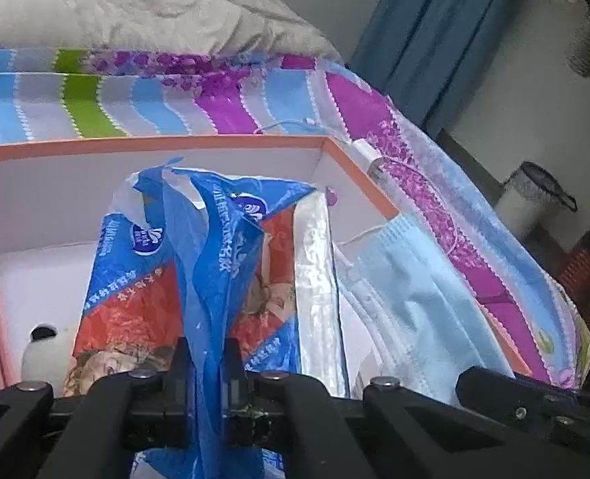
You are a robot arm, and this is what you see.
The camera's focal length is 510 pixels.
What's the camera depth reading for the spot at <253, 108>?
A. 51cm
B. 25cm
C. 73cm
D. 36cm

C

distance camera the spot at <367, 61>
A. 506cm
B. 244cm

B

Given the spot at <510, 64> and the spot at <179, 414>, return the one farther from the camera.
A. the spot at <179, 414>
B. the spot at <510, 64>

B

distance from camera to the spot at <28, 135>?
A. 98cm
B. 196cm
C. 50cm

C

